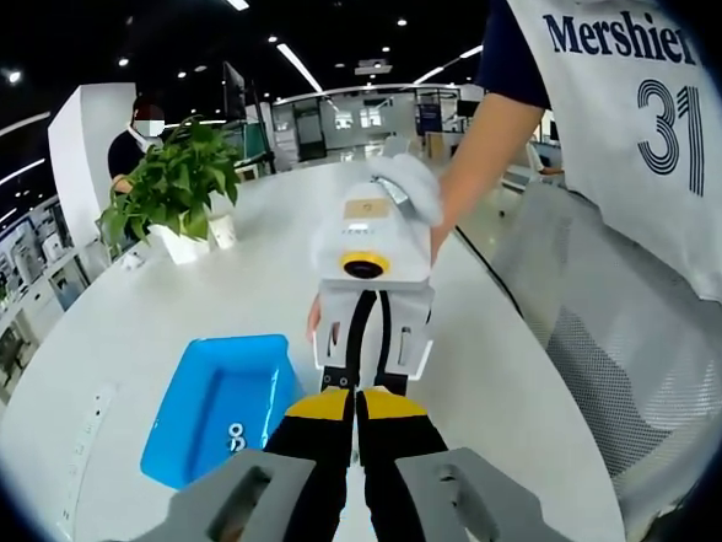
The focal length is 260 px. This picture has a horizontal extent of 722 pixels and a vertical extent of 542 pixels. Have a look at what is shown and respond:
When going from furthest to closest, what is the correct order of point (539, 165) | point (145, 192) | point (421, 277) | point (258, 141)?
point (539, 165)
point (258, 141)
point (145, 192)
point (421, 277)

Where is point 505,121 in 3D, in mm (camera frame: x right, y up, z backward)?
(156, 160, -212)

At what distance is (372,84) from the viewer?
179.15 inches

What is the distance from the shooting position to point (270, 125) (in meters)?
4.824

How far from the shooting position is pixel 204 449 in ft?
0.564

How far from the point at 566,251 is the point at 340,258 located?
11.41 inches

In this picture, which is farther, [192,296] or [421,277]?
[192,296]

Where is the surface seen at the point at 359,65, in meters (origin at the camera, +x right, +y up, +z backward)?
(0.001, 4.120, -4.010)

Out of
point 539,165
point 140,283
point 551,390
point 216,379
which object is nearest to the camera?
point 551,390

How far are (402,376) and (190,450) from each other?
0.723 ft

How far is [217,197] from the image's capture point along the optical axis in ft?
1.821

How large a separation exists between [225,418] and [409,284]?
0.224 m

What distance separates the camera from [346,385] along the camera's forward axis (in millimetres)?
168

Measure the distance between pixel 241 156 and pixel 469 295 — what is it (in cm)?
56.5

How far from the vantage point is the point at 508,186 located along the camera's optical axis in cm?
212.3

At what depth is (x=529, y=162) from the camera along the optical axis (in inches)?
68.71

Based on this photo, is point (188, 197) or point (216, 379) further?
point (188, 197)

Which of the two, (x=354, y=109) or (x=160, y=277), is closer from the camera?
(x=160, y=277)

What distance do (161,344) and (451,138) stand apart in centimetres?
516.5

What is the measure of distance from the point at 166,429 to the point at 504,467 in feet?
0.974

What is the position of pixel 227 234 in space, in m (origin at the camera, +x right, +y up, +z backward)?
(-0.328, 0.092, -0.575)

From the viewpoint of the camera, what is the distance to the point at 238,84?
1.287m

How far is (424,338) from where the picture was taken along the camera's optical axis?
6.88 inches
